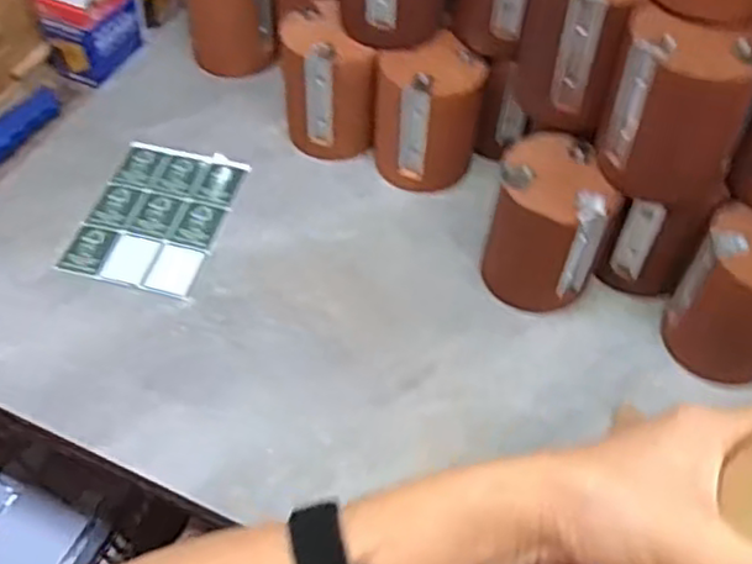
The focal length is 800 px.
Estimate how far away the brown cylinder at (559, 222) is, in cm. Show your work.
Edges: (551, 132), (551, 312)
Real size ≈ 12.3 cm
Size in pixels = 312 − 132 = 180 px
Depth = focal length × real size ÷ size in pixels = 800 × 12.3 ÷ 180 = 54.7 cm
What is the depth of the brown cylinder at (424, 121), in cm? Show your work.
Edges: (438, 33), (438, 192)
Real size ≈ 12.3 cm
Size in pixels = 192 − 33 = 159 px
Depth = focal length × real size ÷ size in pixels = 800 × 12.3 ÷ 159 = 61.9 cm
